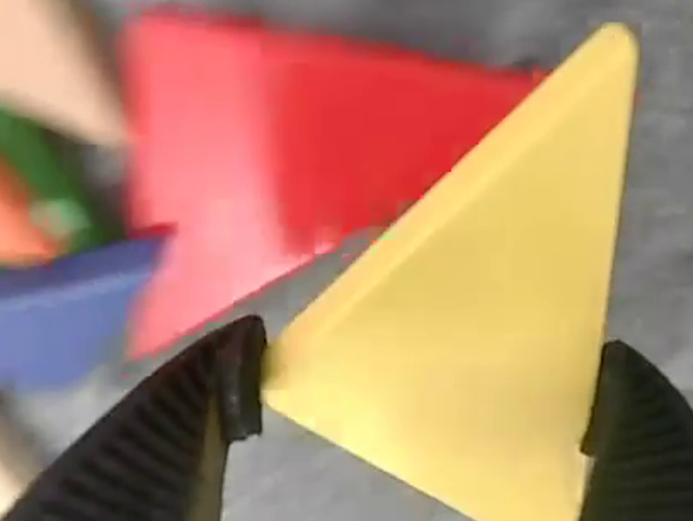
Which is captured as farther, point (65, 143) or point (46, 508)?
point (65, 143)

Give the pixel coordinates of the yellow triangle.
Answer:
(479, 329)

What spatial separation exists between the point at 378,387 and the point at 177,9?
67 millimetres

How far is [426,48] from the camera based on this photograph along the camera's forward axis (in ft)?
0.405

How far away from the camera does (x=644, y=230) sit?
140 mm

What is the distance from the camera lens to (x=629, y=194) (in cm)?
13.7

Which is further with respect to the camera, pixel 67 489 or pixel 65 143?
pixel 65 143

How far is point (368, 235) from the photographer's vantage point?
0.133 meters

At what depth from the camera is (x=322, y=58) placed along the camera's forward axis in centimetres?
11.7

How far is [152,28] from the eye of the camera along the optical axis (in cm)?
11.7

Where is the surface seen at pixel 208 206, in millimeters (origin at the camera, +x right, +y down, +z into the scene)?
(-23, -9, 130)

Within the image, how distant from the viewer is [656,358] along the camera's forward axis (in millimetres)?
155

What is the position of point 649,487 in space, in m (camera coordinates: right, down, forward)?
(0.035, 0.026, 0.093)

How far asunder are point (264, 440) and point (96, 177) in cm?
6.8

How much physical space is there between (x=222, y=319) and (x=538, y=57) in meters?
0.077

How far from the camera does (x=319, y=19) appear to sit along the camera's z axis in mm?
122

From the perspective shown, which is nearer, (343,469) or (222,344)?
(222,344)

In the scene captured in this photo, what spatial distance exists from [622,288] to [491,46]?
0.054m
